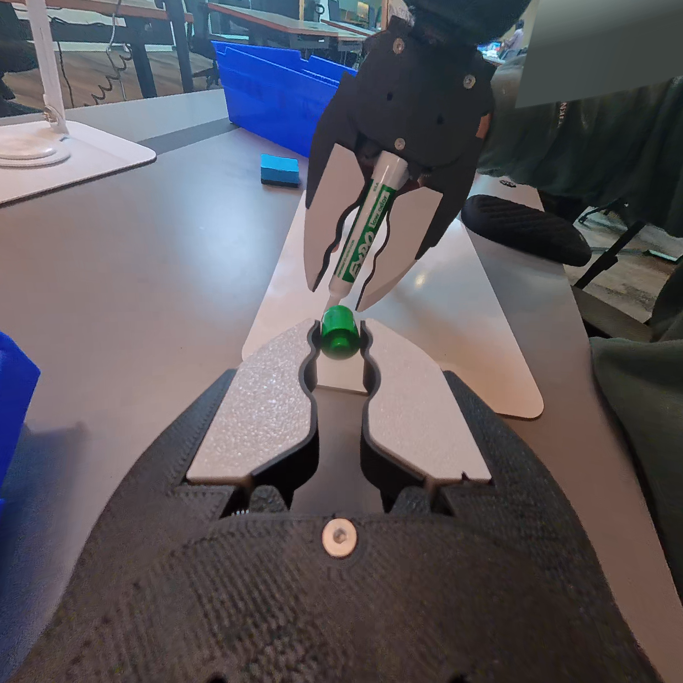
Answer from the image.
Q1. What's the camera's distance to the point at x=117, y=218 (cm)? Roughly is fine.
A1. 28 cm

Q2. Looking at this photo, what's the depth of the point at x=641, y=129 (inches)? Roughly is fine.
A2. 9 in

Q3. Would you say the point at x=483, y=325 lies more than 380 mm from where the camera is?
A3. no

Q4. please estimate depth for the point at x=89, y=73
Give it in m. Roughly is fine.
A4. 2.80 m

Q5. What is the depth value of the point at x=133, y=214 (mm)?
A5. 287 mm

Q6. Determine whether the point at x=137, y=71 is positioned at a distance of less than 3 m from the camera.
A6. yes

